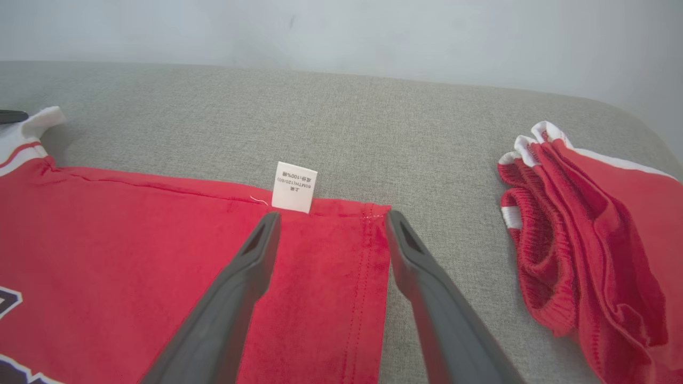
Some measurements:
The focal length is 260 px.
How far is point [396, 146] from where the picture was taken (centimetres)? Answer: 22.7 centimetres
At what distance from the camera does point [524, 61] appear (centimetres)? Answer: 39.0 centimetres
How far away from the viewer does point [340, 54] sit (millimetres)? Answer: 425 millimetres
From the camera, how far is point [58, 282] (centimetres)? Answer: 15.3 centimetres
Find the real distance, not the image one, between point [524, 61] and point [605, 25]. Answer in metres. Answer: 0.103 metres
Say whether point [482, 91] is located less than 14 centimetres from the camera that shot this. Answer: no
